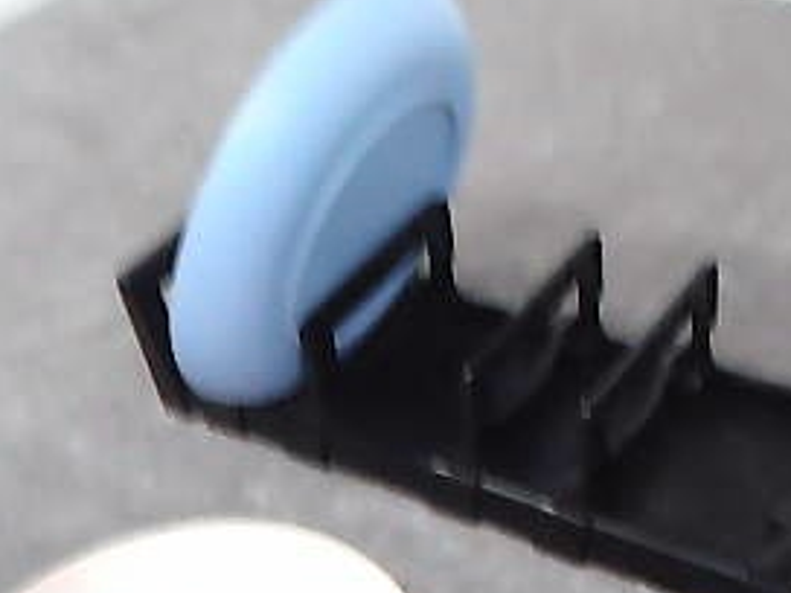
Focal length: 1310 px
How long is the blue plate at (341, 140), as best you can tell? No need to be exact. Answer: Measured end to end, the blue plate at (341, 140) is approximately 19 cm.
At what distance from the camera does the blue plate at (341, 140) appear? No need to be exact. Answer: The z-distance from the camera to the blue plate at (341, 140) is 50 cm.
